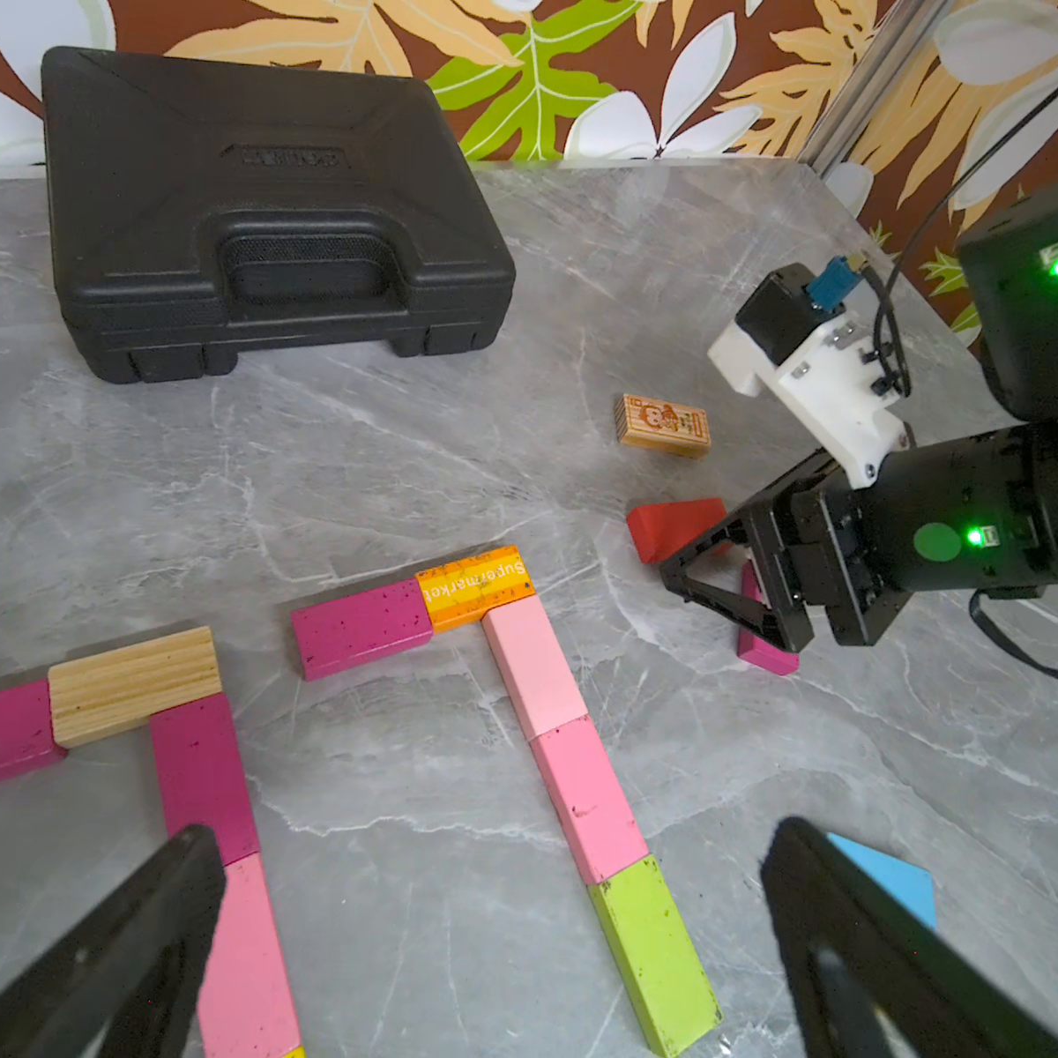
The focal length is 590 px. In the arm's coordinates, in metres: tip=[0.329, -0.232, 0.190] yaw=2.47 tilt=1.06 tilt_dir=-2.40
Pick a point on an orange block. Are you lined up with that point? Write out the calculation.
Orange block: pixel (474, 587)
Going straight down, the gripper lands at: (375, 900)
Error right in the picture ~ 0.034 m
Error up in the picture ~ 0.126 m
Picture right, in the arm's axes = (cos(yaw), sin(yaw)) = (cos(2.47), sin(2.47)) = (-0.783, 0.622)
Picture up, in the arm's axes = (-sin(yaw), cos(yaw)) = (-0.622, -0.783)
Move = error right * picture right + error up * picture up = 0.034 * (-0.783, 0.622) + 0.126 * (-0.622, -0.783) = (-0.105, -0.078) m
Goal = tip + move = (0.329, -0.232) + (-0.105, -0.078) = (0.224, -0.310) m
Length of the move = sqrt((-0.105)**2 + (-0.078)**2) = 0.131 m
Lined up (within 0.02 m)? 0.131 >= 0.02, so no
